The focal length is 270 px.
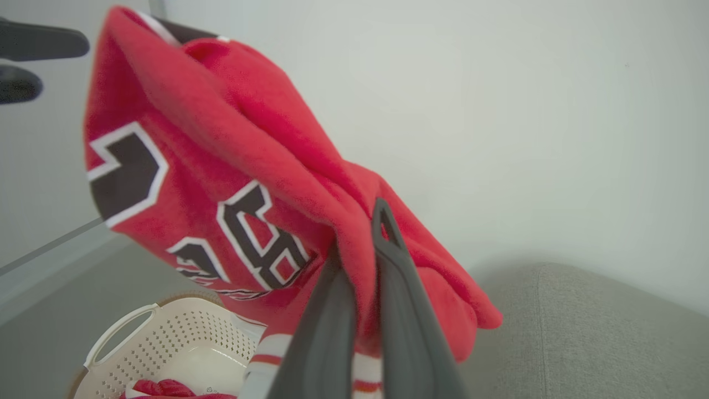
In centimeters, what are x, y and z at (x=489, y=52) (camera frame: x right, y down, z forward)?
(18.2, -19.5, 37.1)

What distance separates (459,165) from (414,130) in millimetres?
98

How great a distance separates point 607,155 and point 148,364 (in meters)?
0.78

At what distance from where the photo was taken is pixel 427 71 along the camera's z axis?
1.382ft

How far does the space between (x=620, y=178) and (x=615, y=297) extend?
161mm

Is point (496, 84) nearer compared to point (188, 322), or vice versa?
point (496, 84)

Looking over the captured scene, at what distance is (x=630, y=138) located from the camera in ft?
1.11

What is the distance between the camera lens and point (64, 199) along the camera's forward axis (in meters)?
0.56

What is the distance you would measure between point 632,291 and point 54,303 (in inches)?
41.97

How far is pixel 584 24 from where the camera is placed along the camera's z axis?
0.31 metres

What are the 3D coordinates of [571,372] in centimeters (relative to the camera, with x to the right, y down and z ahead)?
(22.4, 18.3, 27.4)

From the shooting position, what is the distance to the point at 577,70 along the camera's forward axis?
1.094 ft

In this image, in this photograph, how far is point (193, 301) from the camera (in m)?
0.48

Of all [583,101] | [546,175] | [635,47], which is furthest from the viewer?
[546,175]

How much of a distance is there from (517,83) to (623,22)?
12.0 cm

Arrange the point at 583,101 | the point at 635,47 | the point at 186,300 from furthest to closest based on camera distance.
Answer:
the point at 186,300
the point at 583,101
the point at 635,47

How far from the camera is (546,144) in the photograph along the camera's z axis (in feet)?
1.28

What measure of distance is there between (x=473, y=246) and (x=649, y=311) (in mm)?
256

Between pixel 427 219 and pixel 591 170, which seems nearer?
pixel 591 170

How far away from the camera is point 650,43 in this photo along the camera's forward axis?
0.946ft

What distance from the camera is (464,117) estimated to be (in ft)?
1.40

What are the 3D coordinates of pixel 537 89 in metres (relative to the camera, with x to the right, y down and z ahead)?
(0.243, -0.143, 0.365)

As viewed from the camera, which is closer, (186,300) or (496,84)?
(496,84)
